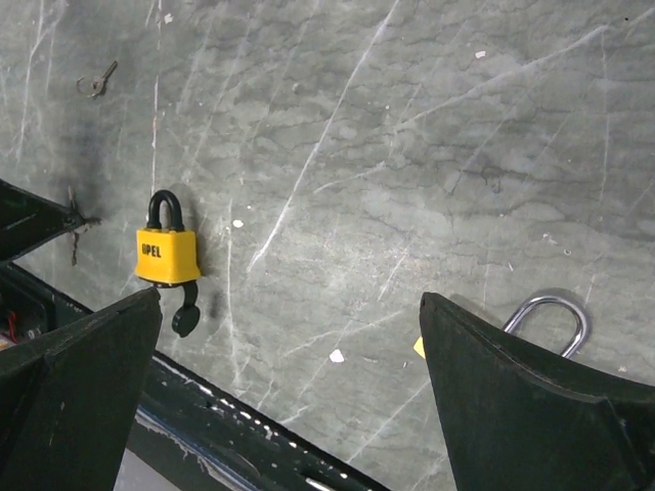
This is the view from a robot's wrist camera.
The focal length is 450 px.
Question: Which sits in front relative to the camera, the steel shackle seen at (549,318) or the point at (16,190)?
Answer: I'd say the steel shackle seen at (549,318).

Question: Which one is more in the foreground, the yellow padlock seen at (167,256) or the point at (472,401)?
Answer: The point at (472,401) is closer.

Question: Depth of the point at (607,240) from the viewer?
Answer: Roughly 0.193m from the viewpoint.

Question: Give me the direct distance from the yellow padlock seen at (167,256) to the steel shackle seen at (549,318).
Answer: Looks like 0.228m.

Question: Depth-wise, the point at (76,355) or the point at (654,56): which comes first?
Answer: Pretty sure it's the point at (76,355).

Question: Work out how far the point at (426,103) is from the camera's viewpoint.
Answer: Somewhere near 0.217m.

